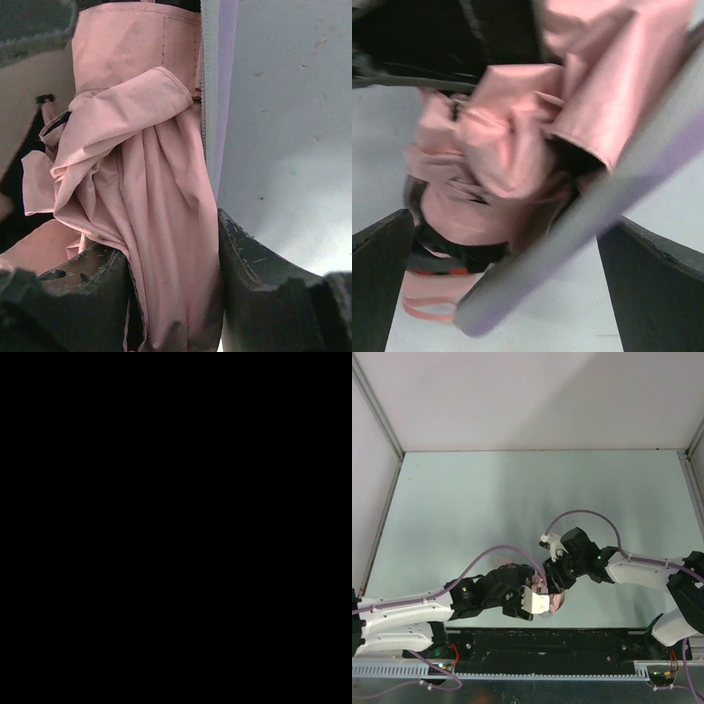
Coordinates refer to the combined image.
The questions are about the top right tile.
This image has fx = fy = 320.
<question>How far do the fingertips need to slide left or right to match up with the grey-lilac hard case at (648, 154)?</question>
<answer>right 1.8 in</answer>
